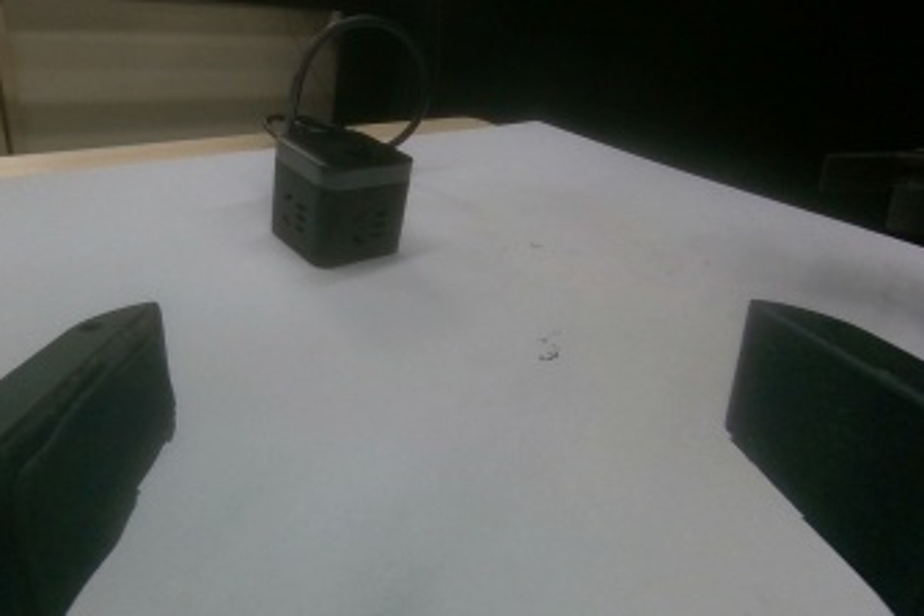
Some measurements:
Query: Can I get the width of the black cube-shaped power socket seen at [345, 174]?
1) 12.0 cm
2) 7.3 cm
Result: 2)
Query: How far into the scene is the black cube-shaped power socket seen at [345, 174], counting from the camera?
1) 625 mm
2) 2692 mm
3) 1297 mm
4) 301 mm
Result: 4)
